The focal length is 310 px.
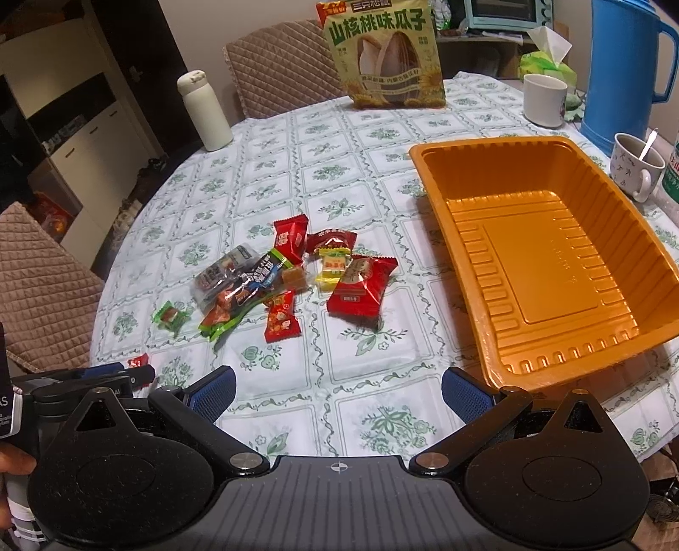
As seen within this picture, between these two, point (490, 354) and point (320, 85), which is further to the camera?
point (320, 85)

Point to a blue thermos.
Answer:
(624,68)

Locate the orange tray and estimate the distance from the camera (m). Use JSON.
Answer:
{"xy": [429, 156], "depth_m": 0.307}

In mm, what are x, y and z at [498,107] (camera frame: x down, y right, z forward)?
(-361, 311, 481)

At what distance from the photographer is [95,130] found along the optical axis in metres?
1.744

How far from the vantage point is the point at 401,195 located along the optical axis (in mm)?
365

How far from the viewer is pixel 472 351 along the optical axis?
23.4 cm

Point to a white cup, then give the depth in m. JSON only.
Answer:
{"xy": [545, 99], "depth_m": 0.372}

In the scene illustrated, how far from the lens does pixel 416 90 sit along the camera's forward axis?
489mm

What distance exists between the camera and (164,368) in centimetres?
29.2

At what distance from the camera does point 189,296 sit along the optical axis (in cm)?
34.6

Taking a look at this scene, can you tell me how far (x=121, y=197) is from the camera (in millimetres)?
2111

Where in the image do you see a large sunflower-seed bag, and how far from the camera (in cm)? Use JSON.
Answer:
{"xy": [384, 55], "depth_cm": 44.0}

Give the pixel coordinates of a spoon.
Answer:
(647, 145)

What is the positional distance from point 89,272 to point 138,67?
257.0cm

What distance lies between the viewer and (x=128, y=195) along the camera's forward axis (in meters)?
2.205

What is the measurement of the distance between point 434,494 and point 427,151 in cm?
32.8

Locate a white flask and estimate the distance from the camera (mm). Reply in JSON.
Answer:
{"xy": [206, 110], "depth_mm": 530}

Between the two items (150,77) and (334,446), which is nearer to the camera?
(334,446)

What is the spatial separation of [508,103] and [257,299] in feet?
1.965

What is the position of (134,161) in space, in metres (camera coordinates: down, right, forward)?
(-1.223, -1.887, 2.314)

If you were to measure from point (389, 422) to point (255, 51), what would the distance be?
1285 millimetres

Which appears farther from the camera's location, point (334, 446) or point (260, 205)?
point (260, 205)
